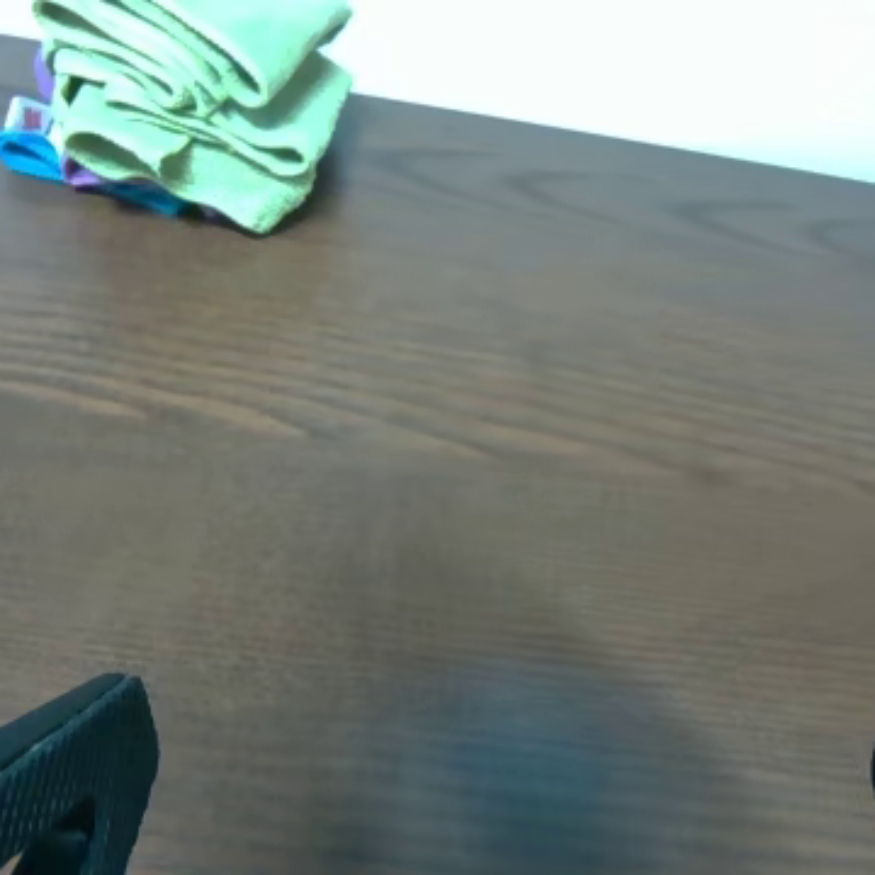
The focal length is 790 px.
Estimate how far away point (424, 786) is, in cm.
22.6
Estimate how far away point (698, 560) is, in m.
0.306
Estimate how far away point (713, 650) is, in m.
0.277
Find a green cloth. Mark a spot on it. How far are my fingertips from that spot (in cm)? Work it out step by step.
Where the fingertips would meet: pixel (501, 718), depth ~ 9.5 cm
Green cloth: pixel (202, 88), depth ~ 36.1 cm
Ahead = object depth - fingertip depth = 36.1 - 9.5 = 26.6 cm
Right of the fingertips ~ -14.0 cm
Down from the fingertips ~ -19.5 cm
Total distance = sqrt(ahead**2 + right**2 + down**2) = sqrt(26.6**2 + (-14.0)**2 + (-19.5)**2) = 35.8 cm
